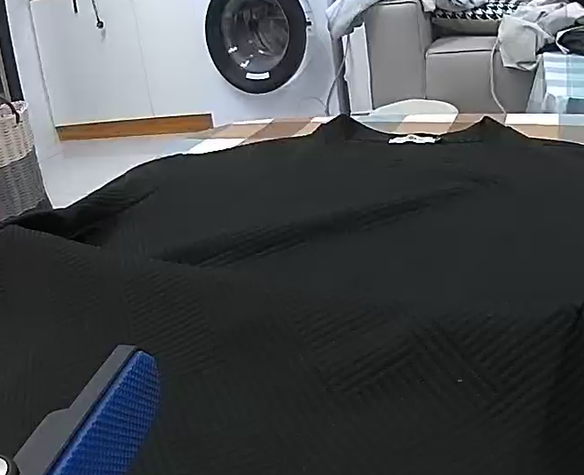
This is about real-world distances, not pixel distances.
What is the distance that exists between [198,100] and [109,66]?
58.4cm

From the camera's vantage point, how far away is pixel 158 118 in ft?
8.281

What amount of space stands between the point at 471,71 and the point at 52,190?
6.039ft

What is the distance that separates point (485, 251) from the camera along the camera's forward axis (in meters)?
0.318

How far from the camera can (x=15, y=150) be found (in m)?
1.517

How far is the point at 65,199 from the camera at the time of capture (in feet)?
7.177

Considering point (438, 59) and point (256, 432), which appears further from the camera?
point (438, 59)

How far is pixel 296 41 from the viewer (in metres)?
1.941

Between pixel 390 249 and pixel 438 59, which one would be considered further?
pixel 438 59

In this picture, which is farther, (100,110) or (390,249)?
(100,110)

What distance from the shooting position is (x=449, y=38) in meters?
1.689

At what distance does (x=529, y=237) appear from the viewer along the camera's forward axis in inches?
12.72

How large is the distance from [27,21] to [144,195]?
2799mm

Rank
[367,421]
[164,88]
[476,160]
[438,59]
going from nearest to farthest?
[367,421], [476,160], [438,59], [164,88]

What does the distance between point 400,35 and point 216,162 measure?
135.3 centimetres

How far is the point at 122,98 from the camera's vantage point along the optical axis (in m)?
2.575

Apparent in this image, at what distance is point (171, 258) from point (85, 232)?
0.107 meters

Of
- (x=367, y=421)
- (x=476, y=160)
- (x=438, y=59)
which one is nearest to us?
(x=367, y=421)

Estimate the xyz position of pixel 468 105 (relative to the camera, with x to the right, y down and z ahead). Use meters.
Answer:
(0.569, -0.431, 1.651)

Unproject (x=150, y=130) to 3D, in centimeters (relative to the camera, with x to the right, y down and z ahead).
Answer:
(-71.4, -51.4, 258.5)

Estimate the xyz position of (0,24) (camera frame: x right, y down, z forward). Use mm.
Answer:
(-1652, -1106, 2489)

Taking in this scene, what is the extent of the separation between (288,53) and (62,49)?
4.720ft

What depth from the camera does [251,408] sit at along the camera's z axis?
227mm
